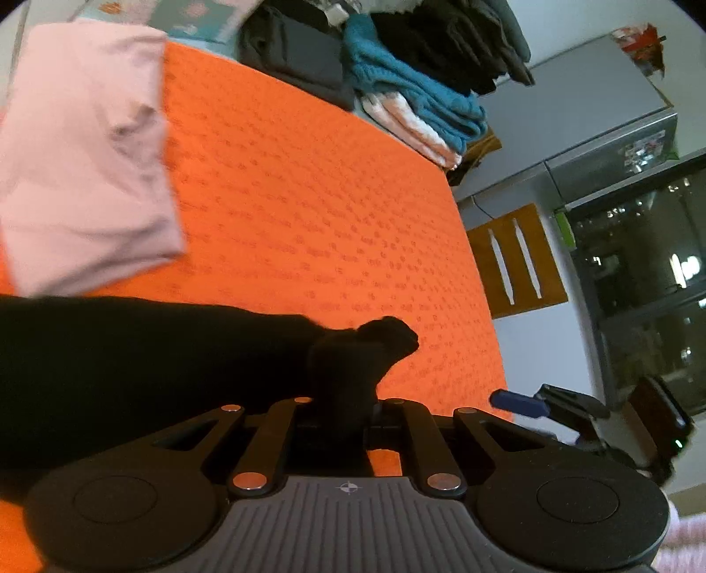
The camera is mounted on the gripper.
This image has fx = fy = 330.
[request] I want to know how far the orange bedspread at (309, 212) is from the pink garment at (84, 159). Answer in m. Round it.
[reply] 0.24
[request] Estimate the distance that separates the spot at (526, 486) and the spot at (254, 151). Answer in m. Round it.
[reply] 0.36
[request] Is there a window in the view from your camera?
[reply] Yes, on the right side.
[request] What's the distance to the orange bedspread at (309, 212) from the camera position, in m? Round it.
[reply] 0.35
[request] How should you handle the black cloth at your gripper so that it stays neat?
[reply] Grip it gently and fold it slowly.
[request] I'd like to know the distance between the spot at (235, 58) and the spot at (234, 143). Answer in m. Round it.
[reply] 0.18
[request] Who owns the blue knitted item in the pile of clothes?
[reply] I can't tell that from the photo.
